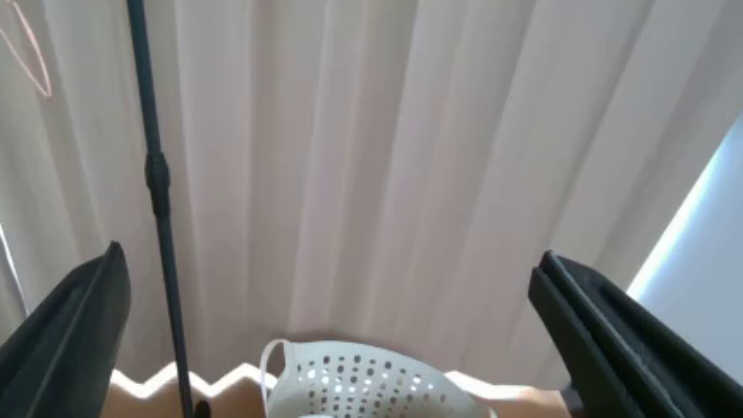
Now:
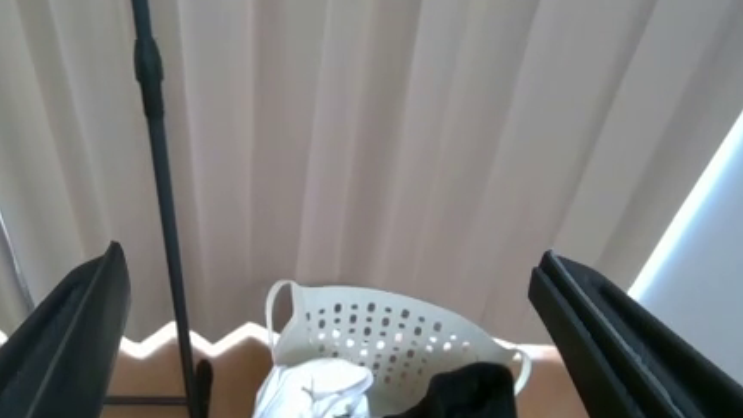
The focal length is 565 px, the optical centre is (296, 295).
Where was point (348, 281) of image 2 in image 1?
[336, 330]
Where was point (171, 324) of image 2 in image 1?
[171, 364]
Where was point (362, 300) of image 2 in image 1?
[348, 353]
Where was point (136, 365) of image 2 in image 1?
[139, 405]
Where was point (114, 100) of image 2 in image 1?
[123, 176]
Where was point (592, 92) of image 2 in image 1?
[556, 172]
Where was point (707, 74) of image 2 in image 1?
[658, 159]
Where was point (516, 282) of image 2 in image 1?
[493, 331]
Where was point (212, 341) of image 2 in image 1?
[210, 382]
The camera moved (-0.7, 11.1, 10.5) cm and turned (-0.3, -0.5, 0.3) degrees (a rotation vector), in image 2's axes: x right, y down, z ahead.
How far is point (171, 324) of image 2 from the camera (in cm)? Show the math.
Match in image 1: (171, 364)
Lens distortion: small
With the camera's turn undone = (171, 364) rotated by (0.3, 0.5, -0.3) degrees = (177, 362)
Shift in y = 362 - 324 = 38 px
Pixels from centre = 362 - 295 = 67 px
Depth = (focal length × move down - pixels from centre × move ahead) / shift = (565 × 11.1 - 67 × 10.5) / 38 = (6271.5 - 703.5) / 38 = 5568 / 38 = 146.5 cm
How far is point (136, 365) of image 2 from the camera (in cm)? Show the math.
Match in image 1: (139, 405)
Lens distortion: small
With the camera's turn undone = (139, 405) rotated by (0.3, 0.5, -0.3) degrees = (145, 402)
Shift in y = 402 - 365 = 37 px
Pixels from centre = 402 - 295 = 107 px
Depth = (focal length × move down - pixels from centre × move ahead) / shift = (565 × 11.1 - 107 × 10.5) / 37 = (6271.5 - 1123.5) / 37 = 5148 / 37 = 139.1 cm
